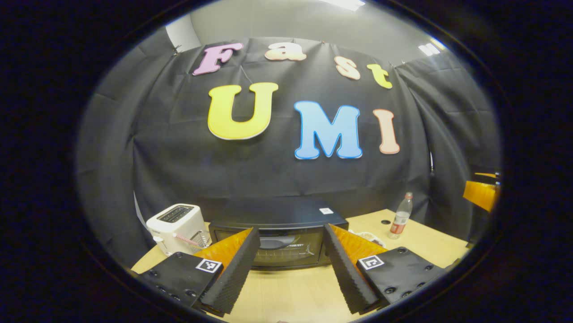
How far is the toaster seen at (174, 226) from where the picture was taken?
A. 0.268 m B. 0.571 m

A. 0.268 m

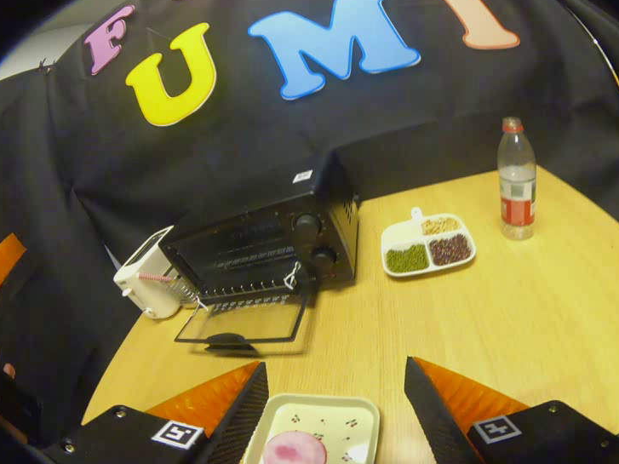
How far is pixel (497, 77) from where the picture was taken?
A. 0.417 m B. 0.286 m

A. 0.417 m

